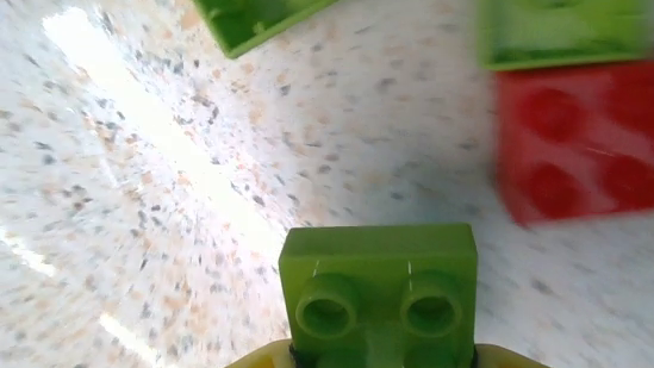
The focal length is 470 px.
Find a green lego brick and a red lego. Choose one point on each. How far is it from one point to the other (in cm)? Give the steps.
Green lego brick: at (379, 297), depth ~ 7.8 cm
Red lego: at (599, 139), depth ~ 9.2 cm
Gap across the image ~ 5.2 cm
Depth gap = 9.2 - 7.8 = 1.4 cm
Total distance = sqrt(gap across the image**2 + depth gap**2) = sqrt(5.2**2 + 1.4**2) = 5.4 cm
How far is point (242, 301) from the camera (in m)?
0.129
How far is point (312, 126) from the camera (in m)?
0.110
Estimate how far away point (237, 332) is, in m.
0.133
